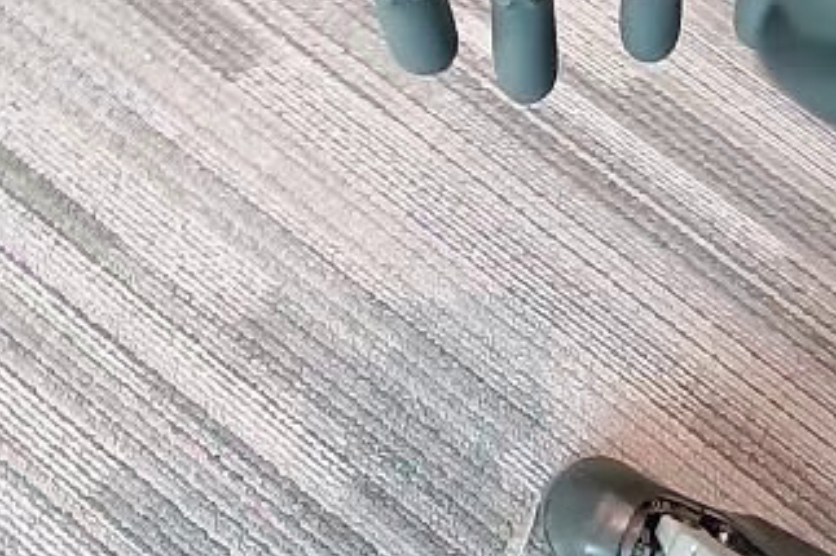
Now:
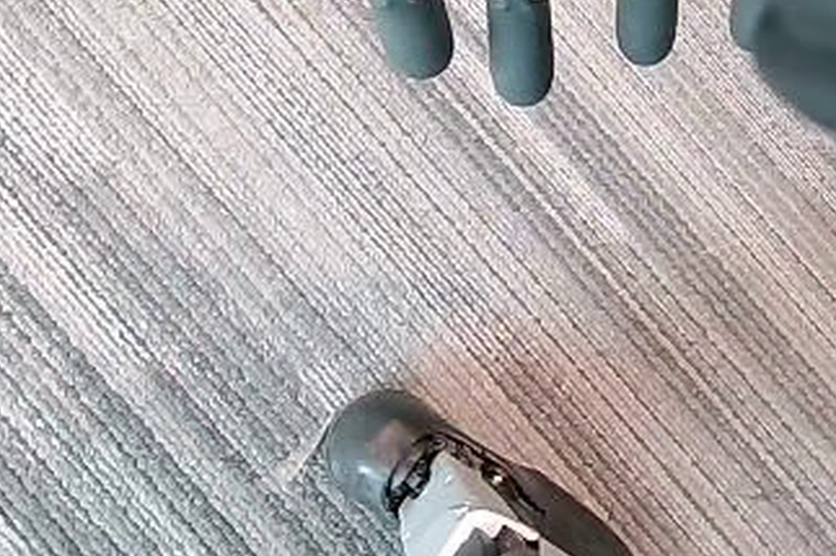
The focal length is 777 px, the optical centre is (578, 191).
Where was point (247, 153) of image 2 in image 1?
[396, 250]
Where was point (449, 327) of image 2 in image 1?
[628, 382]
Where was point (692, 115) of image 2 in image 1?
hidden
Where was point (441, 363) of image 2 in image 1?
[629, 420]
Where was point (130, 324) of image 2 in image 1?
[329, 443]
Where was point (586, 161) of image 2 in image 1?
[723, 180]
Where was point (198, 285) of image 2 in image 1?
[382, 391]
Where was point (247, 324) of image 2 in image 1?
[436, 420]
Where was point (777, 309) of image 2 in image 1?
out of view
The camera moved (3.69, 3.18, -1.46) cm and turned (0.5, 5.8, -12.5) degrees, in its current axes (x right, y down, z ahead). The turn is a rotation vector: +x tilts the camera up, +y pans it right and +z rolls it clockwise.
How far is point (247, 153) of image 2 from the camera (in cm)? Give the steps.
Same point in image 1: (396, 250)
Lens distortion: small
Corrected for the turn = (396, 250) rotated by (-0.5, -5.8, 12.5) degrees = (302, 208)
Disparity in x = 302 - 247 = 55 px
Pixels from centre = 302 - 578 = -276 px
Depth = (focal length × move right - pixels from centre × move ahead) / disparity = (777 × 3.69 - (-276) × (-1.46)) / 55 = (2867.13 - 402.96) / 55 = 2464.17 / 55 = 44.8 cm
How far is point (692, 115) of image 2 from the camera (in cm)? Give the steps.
Same point in image 1: hidden, so can't triangulate
Depth by eye ≈ 48.7 cm
